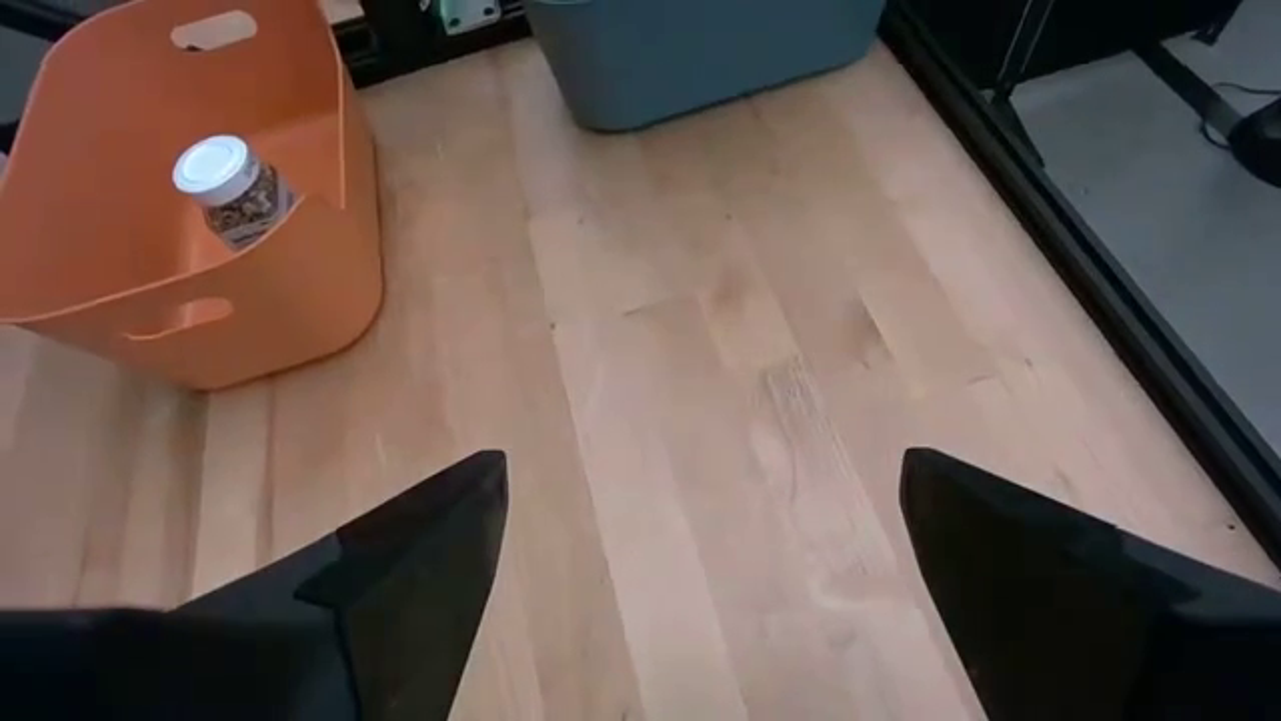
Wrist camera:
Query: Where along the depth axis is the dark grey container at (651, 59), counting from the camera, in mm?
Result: 427 millimeters
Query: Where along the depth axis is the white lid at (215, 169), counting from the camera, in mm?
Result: 366 millimeters
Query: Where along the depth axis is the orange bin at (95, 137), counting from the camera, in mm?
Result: 441 millimeters
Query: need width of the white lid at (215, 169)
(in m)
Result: 0.044 meters
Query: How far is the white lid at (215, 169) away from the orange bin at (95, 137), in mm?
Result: 158 millimeters
